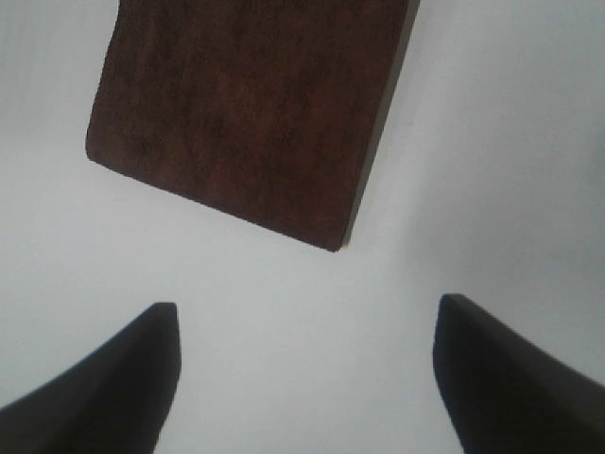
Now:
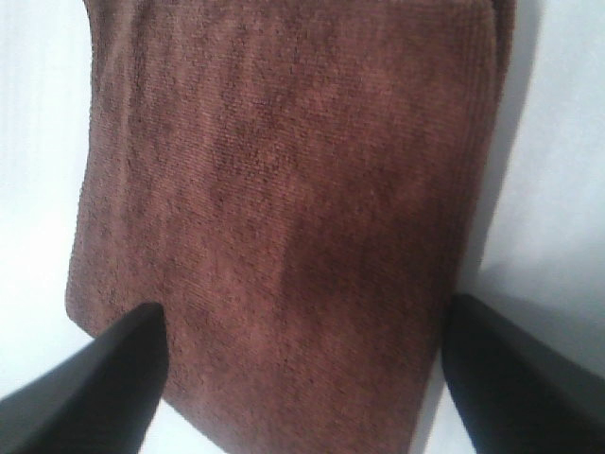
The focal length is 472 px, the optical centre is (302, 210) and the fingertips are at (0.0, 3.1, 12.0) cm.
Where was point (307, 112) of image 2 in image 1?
out of view
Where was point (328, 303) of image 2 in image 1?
[317, 86]
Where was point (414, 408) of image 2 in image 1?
[368, 133]
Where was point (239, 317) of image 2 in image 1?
[249, 115]
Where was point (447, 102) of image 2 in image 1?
out of view
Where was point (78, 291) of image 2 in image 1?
[99, 131]
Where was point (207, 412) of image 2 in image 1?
[219, 189]
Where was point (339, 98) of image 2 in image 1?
out of view
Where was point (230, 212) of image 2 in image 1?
[246, 42]
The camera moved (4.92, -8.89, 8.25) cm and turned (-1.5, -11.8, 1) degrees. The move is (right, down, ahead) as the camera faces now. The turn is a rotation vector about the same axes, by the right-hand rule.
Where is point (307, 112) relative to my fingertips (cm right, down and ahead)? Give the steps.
Same point in image 1: out of view, so can't triangulate
Estimated depth ≈ 12.7 cm
Right of the camera = (x − centre x) × depth / focal length = (307 − 302) × 12.7 / 472 = 0.1 cm
Down from the camera = (y − centre y) × depth / focal length = (112 − 210) × 12.7 / 472 = -2.6 cm
From the fingertips = (right, down, depth) − fingertips = (0.1, -2.6, 12.7) − (0.0, 3.1, 12.0) = (0.1, -5.7, 0.7) cm
Between the fingers? no
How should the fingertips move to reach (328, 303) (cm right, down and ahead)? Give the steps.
Same point in image 1: (317, 86)
Lens distortion: small
Corrected for the turn = (317, 86) rotated by (1.5, 11.8, -1) degrees = (414, 68)
Disparity in y = 68 − 303 = -235 px
Pixels from centre = 68 − 210 = -142 px
Depth = (focal length × move down − pixels from centre × move ahead) / disparity = (472 × (-8.89) − (-142) × 8.25) / (-235) = (-4196.08 − (-1171.5)) / (-235) = -3024.58 / (-235) = 12.9 cm
Right of the camera = (x − centre x) × depth / focal length = (328 − 302) × 12.9 / 472 = 0.7 cm
Down from the camera = (y − centre y) × depth / focal length = (303 − 210) × 12.9 / 472 = 2.5 cm
From the fingertips = (right, down, depth) − fingertips = (0.7, 2.5, 12.9) − (0.0, 3.1, 12.0) = (0.7, -0.6, 0.9) cm
Between the fingers? maybe
